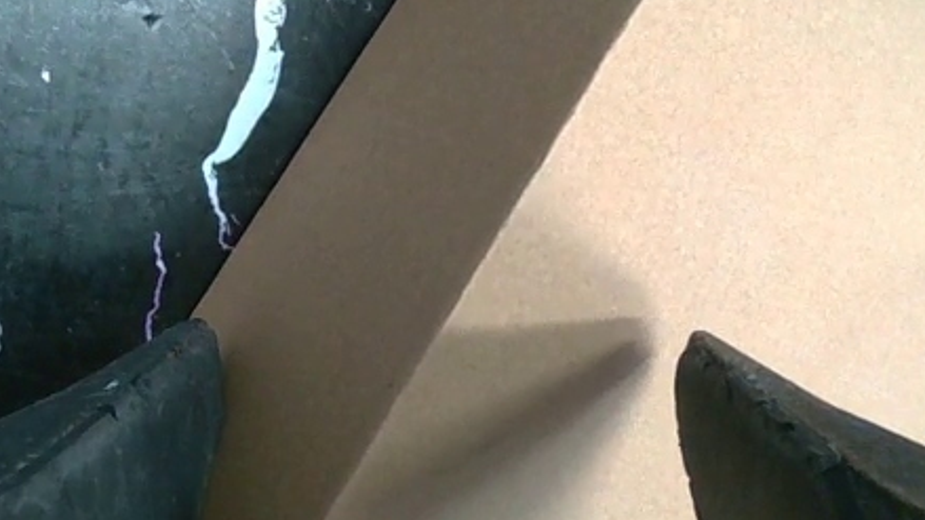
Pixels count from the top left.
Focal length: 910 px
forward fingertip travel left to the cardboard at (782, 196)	0.03 metres.
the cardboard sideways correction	0.06 metres right.
